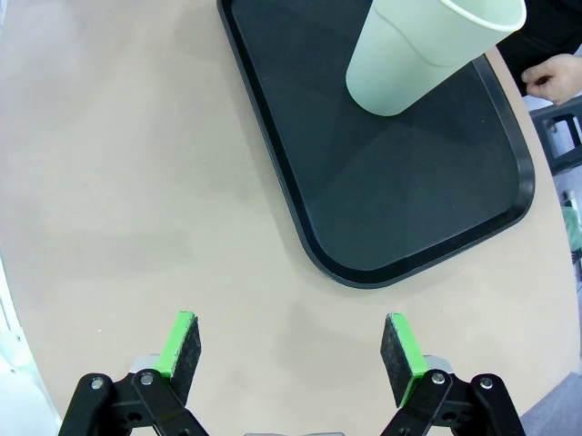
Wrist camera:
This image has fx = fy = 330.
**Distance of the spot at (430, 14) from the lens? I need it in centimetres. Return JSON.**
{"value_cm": 13.2}

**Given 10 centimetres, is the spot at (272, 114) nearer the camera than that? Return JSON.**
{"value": false}

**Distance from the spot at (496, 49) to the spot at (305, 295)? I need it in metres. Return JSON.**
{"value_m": 0.373}

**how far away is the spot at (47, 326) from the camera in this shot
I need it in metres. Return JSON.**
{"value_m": 0.245}

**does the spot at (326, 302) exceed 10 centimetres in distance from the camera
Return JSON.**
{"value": true}

